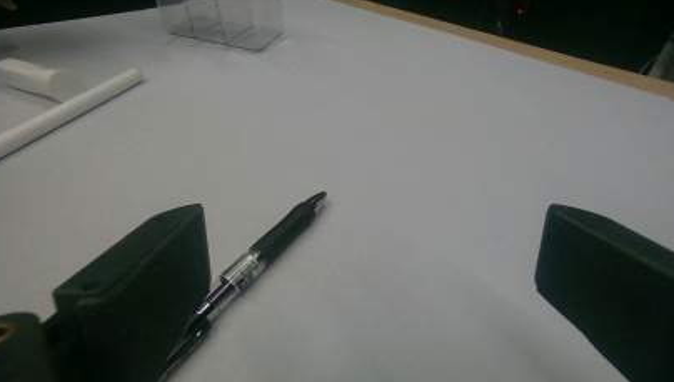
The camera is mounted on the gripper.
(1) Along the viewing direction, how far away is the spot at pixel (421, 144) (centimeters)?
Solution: It's roughly 25 cm from the lens.
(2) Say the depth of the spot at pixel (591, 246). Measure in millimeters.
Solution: It's about 77 mm away.
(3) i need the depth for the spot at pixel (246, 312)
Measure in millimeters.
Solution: 152 mm, roughly.
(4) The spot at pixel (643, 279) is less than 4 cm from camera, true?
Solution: no
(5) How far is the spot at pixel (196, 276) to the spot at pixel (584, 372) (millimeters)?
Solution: 142 mm
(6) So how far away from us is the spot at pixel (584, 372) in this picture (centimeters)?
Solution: Depth: 13 cm.
